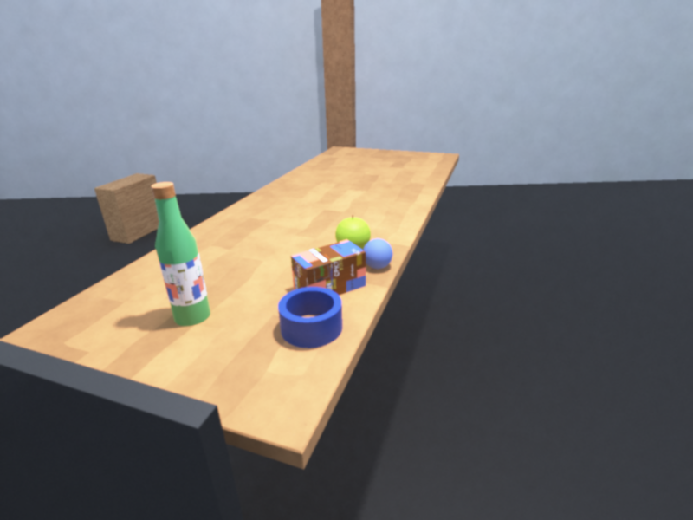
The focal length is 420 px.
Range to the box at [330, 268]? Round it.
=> 0.73 m
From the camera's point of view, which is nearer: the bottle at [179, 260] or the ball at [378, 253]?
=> The bottle
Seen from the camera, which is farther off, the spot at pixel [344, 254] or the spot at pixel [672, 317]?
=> The spot at pixel [672, 317]
